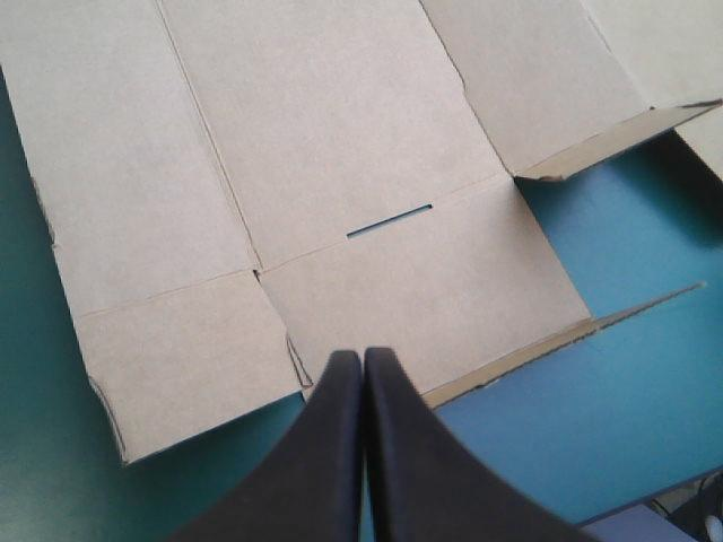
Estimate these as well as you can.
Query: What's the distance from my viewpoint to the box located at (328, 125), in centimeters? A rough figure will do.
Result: 35 cm.
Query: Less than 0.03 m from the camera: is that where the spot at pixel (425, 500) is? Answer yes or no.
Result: No.
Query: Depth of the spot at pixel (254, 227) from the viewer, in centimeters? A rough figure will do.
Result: 33 cm.
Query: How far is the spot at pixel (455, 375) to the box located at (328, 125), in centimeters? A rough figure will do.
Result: 17 cm.
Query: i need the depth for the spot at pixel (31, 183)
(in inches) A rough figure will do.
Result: 12 in.
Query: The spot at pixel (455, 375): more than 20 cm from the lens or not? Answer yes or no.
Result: Yes.
